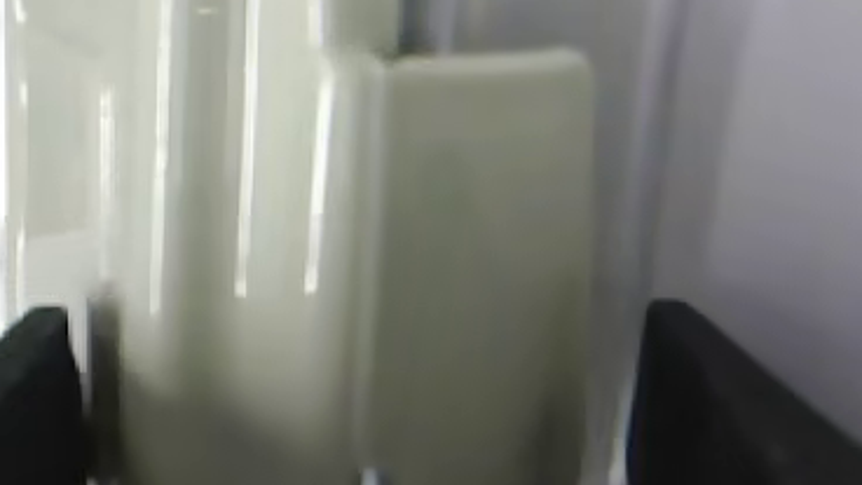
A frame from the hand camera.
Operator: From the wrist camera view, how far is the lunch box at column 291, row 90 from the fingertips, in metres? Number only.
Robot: 0.049
